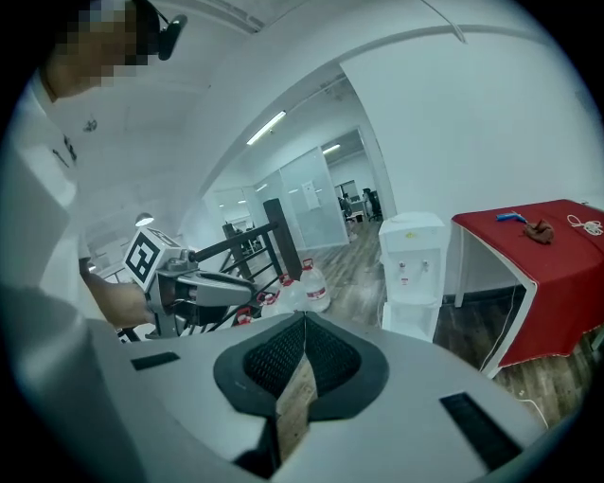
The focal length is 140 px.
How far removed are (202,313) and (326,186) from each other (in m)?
3.281

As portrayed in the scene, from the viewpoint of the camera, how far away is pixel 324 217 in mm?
3376

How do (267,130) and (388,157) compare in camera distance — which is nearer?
(388,157)

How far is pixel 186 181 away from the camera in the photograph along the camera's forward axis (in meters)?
2.602

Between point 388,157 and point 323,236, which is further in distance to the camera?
point 323,236

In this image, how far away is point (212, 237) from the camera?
129.99 inches

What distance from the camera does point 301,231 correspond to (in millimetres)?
3881

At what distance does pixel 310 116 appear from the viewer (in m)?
2.584

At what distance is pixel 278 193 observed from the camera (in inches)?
152.15

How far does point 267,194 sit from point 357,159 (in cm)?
368.4

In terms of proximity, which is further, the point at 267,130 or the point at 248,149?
the point at 248,149

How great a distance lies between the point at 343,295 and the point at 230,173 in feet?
13.605

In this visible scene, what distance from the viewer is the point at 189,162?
230.4 centimetres

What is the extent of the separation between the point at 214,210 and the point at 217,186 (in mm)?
717

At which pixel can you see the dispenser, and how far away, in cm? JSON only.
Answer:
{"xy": [412, 273], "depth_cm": 59.9}

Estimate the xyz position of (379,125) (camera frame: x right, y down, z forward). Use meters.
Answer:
(0.529, -0.803, 0.757)

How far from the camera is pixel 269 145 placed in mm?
3346

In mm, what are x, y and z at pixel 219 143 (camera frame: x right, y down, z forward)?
(-1180, -1399, 1646)
